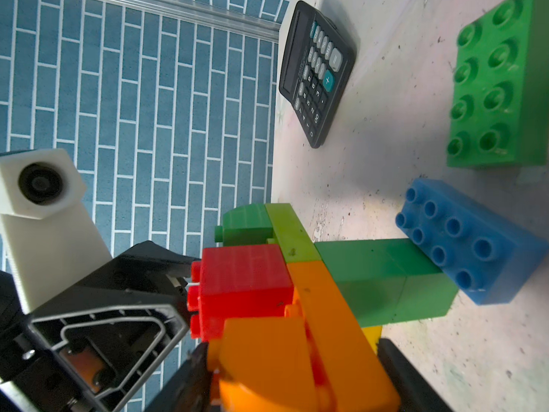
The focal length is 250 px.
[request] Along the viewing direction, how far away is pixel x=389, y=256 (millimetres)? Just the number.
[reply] 133
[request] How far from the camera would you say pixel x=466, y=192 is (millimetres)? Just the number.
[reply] 132
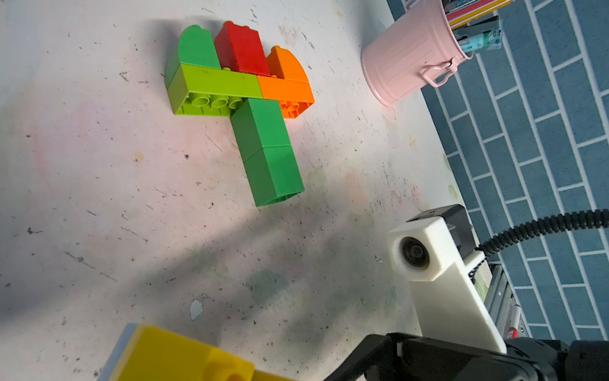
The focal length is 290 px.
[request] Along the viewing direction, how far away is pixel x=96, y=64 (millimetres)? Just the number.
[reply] 204
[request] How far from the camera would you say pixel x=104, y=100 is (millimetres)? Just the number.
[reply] 200
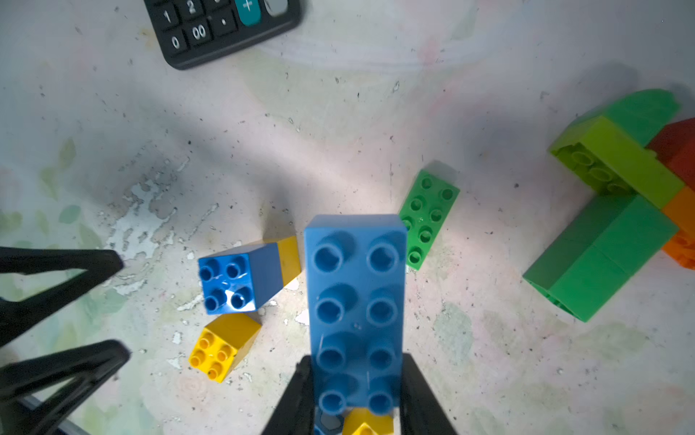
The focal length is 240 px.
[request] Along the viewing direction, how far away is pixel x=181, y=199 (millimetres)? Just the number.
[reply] 225
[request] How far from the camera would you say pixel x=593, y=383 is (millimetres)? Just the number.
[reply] 193
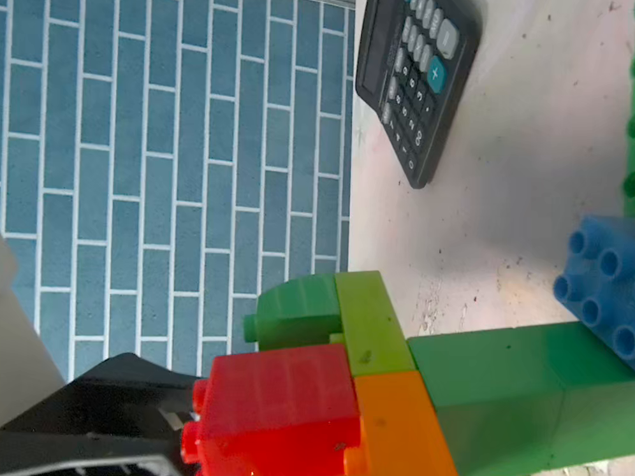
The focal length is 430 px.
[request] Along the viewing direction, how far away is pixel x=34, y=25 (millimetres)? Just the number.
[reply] 704
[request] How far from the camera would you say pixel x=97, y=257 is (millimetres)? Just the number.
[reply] 700
